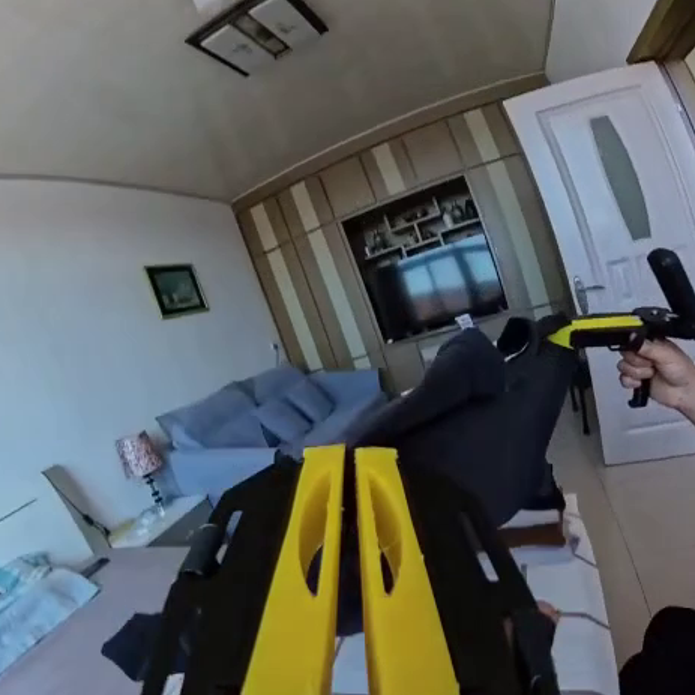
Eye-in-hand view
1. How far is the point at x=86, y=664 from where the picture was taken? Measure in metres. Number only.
0.88
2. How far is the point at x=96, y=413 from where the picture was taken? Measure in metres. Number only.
2.42
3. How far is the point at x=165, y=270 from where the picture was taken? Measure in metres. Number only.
3.46
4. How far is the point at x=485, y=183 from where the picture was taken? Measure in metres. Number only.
3.89
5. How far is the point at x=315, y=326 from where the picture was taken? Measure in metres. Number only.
4.53
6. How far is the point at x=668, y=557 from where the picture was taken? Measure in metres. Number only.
1.29
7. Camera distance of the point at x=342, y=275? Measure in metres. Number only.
4.40
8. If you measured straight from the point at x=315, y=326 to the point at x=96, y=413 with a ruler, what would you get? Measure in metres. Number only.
2.54
